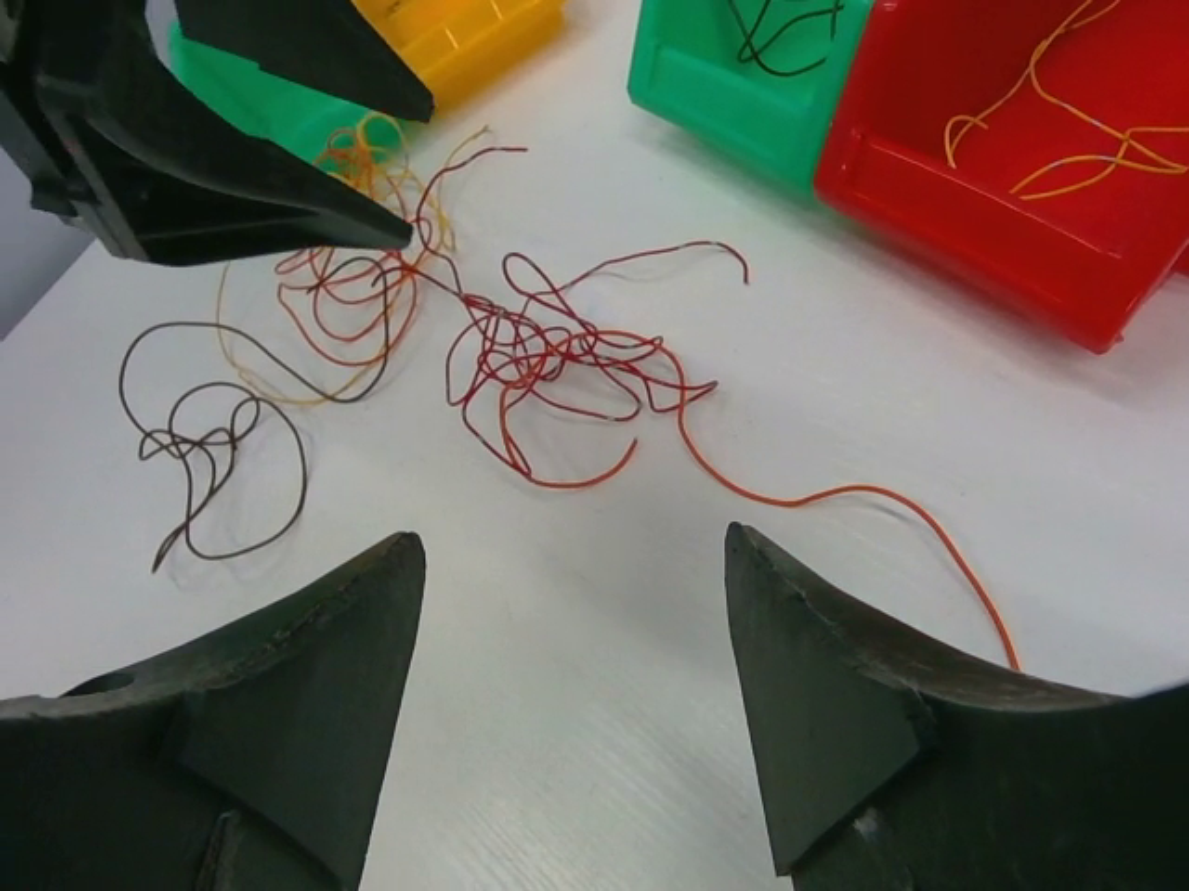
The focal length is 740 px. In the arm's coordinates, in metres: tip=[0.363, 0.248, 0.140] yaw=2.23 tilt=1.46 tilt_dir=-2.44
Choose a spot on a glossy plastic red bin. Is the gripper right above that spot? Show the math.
Glossy plastic red bin: pixel (1080, 258)
Going straight down, the gripper lands at: (719, 688)
Offset right in the picture: about 0.130 m
Offset up in the picture: about 0.094 m
Picture right, in the arm's axes = (cos(yaw), sin(yaw)) = (cos(2.23), sin(2.23)) = (-0.612, 0.790)
Picture up, in the arm's axes = (-sin(yaw), cos(yaw)) = (-0.790, -0.612)
Move = offset right * picture right + offset up * picture up = 0.130 * (-0.612, 0.790) + 0.094 * (-0.790, -0.612) = (-0.154, 0.045) m
Target = tip + move = (0.363, 0.248) + (-0.154, 0.045) = (0.209, 0.293) m
Distance to move = sqrt((-0.154)^2 + 0.045^2) = 0.160 m
Lined up (within 0.02 m)? 0.160 >= 0.02, so no
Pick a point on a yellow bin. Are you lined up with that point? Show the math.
Yellow bin: pixel (456, 45)
Going straight down, the gripper lands at: (719, 688)
Offset right in the picture: about -0.105 m
Offset up in the picture: about 0.366 m
Picture right, in the arm's axes = (cos(yaw), sin(yaw)) = (cos(2.23), sin(2.23)) = (-0.612, 0.790)
Picture up, in the arm's axes = (-sin(yaw), cos(yaw)) = (-0.790, -0.612)
Move = offset right * picture right + offset up * picture up = -0.105 * (-0.612, 0.790) + 0.366 * (-0.790, -0.612) = (-0.225, -0.307) m
Target = tip + move = (0.363, 0.248) + (-0.225, -0.307) = (0.138, -0.059) m
Distance to move = sqrt((-0.225)^2 + (-0.307)^2) = 0.381 m
Lined up (within 0.02 m)? 0.381 >= 0.02, so no
